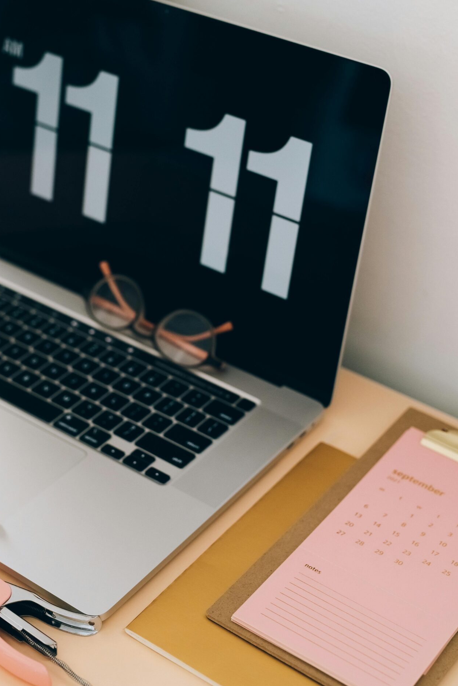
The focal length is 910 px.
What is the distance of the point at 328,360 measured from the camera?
82 cm

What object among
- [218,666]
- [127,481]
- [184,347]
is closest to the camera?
[218,666]

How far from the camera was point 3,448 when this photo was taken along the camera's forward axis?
2.45 ft

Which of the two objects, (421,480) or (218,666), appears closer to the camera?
(218,666)

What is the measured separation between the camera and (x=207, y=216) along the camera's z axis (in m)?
0.84

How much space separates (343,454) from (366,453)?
0.8 inches

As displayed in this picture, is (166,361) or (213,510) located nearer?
(213,510)

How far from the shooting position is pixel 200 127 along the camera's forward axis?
0.81 meters

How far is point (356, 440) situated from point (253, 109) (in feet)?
1.01

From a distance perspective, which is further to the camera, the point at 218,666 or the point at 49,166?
the point at 49,166

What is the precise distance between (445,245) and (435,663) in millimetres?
369

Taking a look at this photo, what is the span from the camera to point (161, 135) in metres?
0.84

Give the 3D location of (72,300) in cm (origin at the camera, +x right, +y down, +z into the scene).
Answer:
(-16, -4, 94)

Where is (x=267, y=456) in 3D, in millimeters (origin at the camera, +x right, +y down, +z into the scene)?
(32, 96, 773)

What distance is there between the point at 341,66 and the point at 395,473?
1.11 ft

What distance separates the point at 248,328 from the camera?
33.5 inches

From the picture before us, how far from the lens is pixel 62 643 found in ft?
2.02

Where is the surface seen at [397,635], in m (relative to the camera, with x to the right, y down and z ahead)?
(0.11, 0.20, 0.63)

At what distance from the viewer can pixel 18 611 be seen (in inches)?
24.6

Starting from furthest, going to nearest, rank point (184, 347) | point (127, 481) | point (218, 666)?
point (184, 347) > point (127, 481) > point (218, 666)

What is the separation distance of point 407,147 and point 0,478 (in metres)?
0.45

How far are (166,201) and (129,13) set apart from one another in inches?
6.8

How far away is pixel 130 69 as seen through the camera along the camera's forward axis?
833mm
